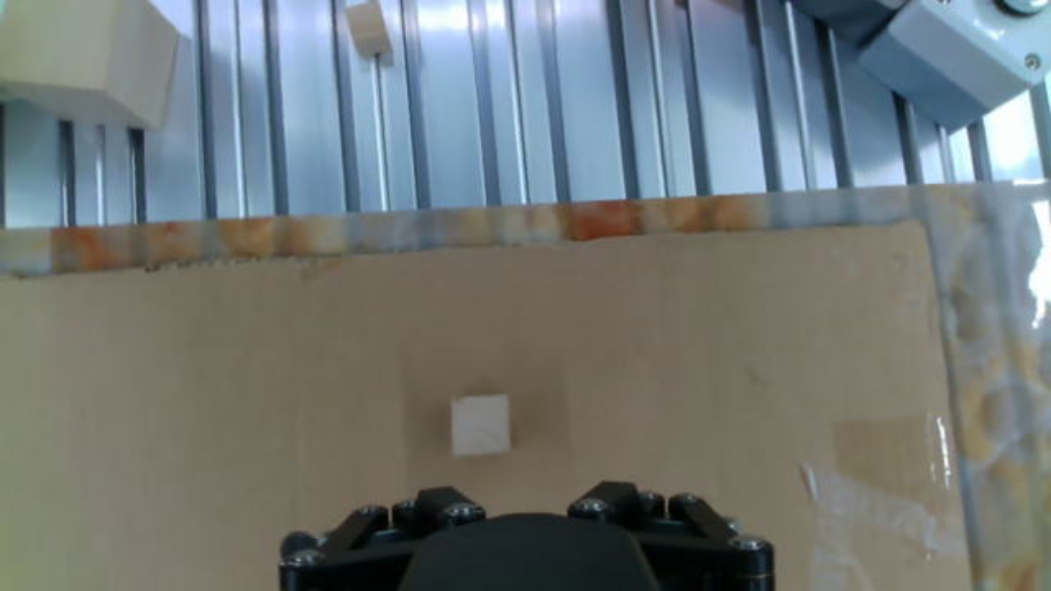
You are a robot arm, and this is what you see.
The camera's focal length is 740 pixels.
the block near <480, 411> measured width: 2.8cm.
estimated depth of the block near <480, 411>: 36.7cm.
